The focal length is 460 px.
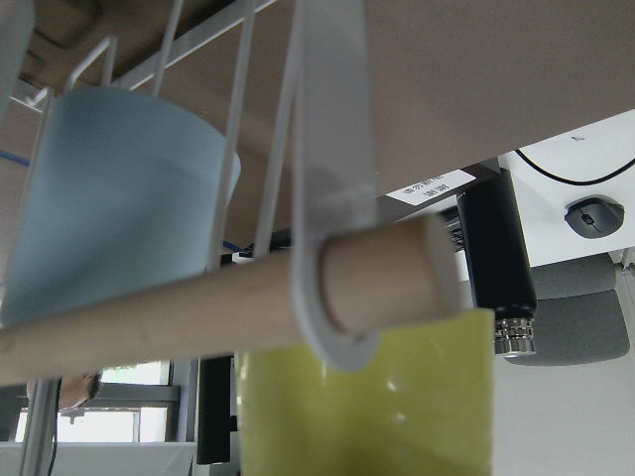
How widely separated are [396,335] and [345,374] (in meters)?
0.01

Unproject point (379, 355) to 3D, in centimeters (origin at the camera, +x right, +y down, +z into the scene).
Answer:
(1.3, 2.6, 10.1)

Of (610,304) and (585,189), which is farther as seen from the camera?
(610,304)

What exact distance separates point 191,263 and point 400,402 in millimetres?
94

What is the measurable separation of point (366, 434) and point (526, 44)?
9.12 inches

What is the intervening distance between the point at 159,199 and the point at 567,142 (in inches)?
20.32

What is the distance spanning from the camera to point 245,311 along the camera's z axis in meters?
0.06

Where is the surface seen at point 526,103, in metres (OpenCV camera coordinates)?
(0.134, -0.086, 0.295)

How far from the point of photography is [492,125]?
1.037 ft

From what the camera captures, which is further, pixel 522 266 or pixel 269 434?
pixel 522 266

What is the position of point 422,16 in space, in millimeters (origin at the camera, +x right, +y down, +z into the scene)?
(51, -109, 228)

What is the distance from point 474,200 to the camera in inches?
22.47

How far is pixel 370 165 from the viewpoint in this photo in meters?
0.07

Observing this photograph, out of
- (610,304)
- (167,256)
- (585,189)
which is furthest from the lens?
(610,304)

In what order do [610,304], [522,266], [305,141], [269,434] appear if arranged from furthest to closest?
1. [610,304]
2. [522,266]
3. [269,434]
4. [305,141]

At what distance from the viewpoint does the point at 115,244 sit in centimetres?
14.6

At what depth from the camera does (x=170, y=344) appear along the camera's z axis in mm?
71

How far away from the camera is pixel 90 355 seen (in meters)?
0.08

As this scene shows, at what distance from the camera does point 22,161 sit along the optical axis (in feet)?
1.11

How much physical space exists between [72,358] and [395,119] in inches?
10.33

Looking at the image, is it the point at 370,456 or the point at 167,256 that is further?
the point at 167,256

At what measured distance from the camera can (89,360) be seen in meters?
0.08
